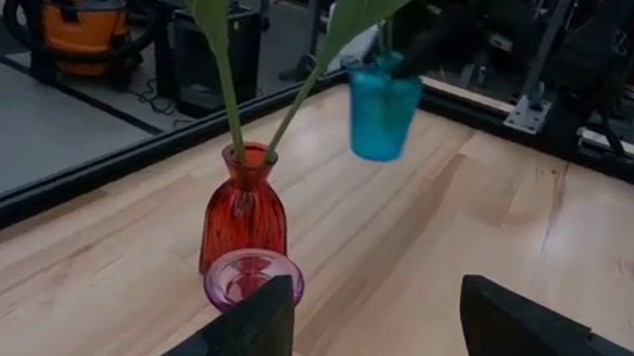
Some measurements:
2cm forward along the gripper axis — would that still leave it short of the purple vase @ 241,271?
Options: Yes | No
Yes

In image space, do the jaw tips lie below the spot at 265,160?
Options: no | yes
yes

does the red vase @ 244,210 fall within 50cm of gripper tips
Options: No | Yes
Yes

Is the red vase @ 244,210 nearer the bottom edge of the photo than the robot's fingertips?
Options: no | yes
no

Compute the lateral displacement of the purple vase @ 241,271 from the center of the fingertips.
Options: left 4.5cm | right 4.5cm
left 4.5cm

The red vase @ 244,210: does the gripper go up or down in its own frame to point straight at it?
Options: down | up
down

